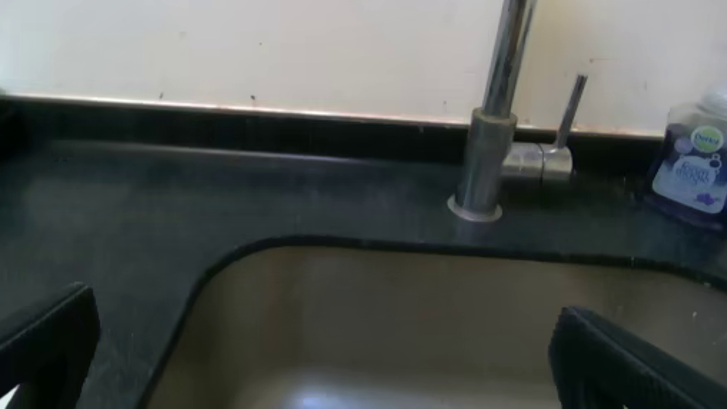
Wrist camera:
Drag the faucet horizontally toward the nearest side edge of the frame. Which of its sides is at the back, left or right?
left
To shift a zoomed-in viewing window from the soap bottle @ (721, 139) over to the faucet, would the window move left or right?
left
